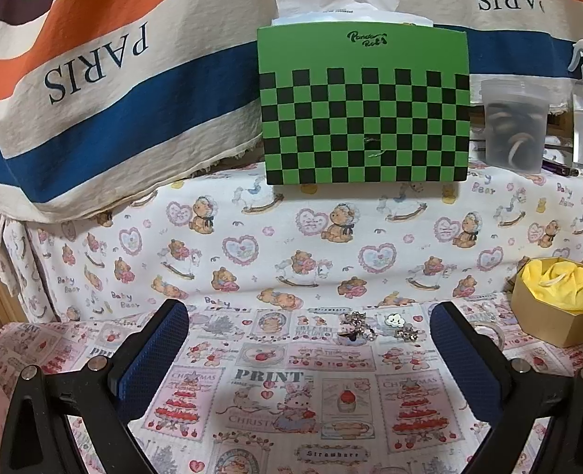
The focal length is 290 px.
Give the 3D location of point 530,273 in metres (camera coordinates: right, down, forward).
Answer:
(0.263, 0.046, 0.234)

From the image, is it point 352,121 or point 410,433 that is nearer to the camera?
point 410,433

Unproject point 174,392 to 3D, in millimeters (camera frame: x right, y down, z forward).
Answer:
(-95, 126, 193)

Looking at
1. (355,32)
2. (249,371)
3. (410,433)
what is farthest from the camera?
(249,371)

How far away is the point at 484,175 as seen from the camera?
0.761 ft

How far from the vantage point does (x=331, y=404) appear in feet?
0.589

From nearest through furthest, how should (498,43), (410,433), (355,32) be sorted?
1. (410,433)
2. (355,32)
3. (498,43)

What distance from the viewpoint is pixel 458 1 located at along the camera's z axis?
220 mm

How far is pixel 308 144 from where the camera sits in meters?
0.215

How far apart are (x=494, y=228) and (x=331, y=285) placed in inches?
7.27

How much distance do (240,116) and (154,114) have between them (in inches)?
3.54

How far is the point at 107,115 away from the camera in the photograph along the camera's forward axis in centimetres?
22.1

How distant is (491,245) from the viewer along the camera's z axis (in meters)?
0.251

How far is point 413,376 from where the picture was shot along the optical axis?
19.5cm

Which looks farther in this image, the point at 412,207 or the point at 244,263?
the point at 244,263

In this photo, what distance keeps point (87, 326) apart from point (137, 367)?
11.49 inches

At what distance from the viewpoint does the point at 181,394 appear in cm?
19.1

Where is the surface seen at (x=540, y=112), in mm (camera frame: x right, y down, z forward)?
(274, -133, 203)

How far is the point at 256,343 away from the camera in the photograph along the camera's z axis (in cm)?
25.2

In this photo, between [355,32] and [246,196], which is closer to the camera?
[355,32]

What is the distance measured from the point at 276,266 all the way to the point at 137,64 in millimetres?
241

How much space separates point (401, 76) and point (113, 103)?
262 mm

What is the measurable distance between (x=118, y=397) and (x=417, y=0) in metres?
0.414
